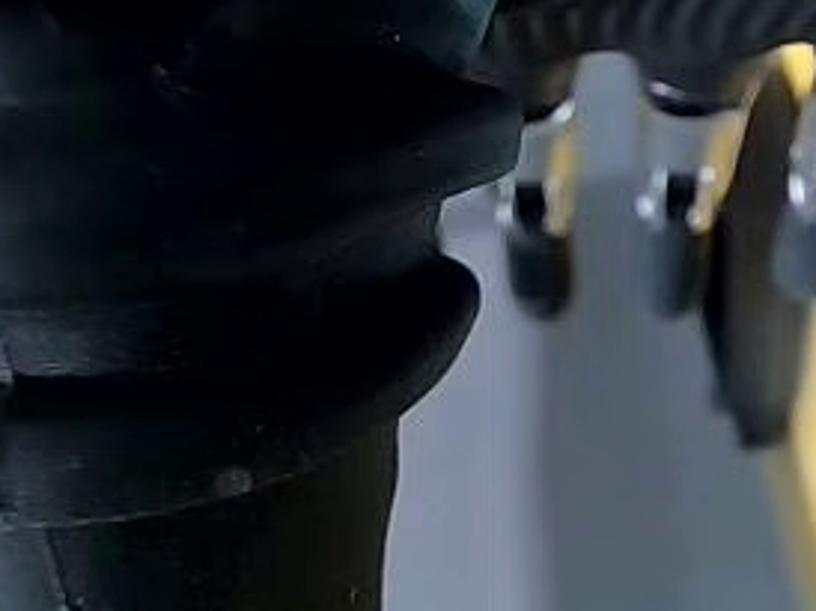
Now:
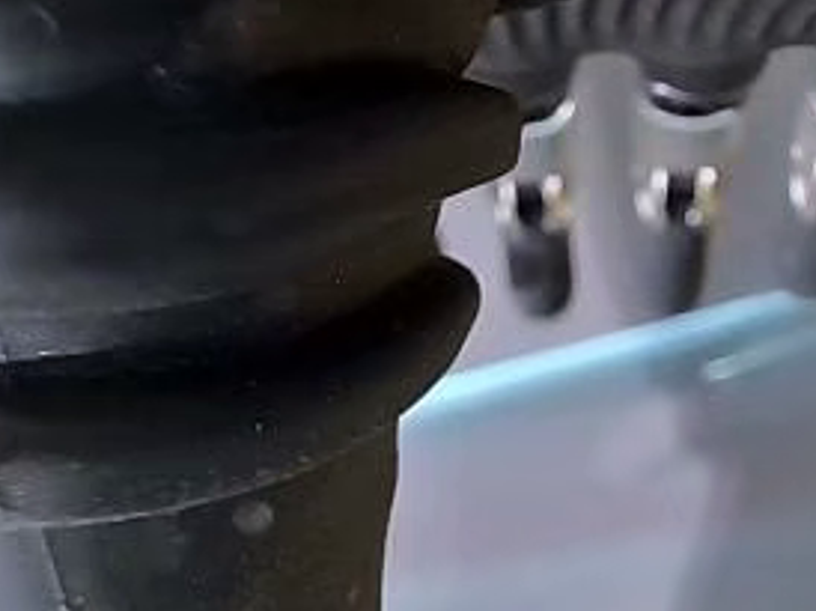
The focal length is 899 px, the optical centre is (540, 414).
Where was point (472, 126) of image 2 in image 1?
on the gripper
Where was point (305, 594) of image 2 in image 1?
on the gripper
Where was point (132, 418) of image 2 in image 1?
on the gripper
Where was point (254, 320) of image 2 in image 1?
on the gripper
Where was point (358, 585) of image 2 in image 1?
on the gripper
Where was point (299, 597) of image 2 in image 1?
on the gripper
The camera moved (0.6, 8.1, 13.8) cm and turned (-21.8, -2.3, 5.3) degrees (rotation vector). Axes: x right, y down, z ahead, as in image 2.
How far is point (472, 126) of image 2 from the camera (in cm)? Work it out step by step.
In image 1: it moves with the camera, so can't triangulate
Depth by eye ≈ 6.8 cm
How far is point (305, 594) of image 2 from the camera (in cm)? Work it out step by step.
In image 1: it moves with the camera, so can't triangulate
Depth by eye ≈ 8.0 cm
